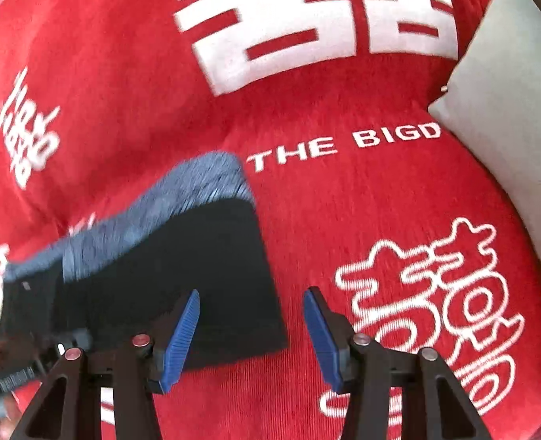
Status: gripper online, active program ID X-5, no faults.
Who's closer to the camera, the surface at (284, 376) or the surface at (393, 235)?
The surface at (284, 376).

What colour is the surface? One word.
Red

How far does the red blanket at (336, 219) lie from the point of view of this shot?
Approximately 189 mm.

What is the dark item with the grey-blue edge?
It looks like a folded piece of clothing or cloth.

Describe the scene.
A dark folded garment with a grey-blue band lies on red fabric printed with white characters and lettering. Black gripper fingers with blue tips reach in from the bottom, and a pale grey cushion-like item sits at the upper right. Part of another black device shows at the lower left.

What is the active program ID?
X-5

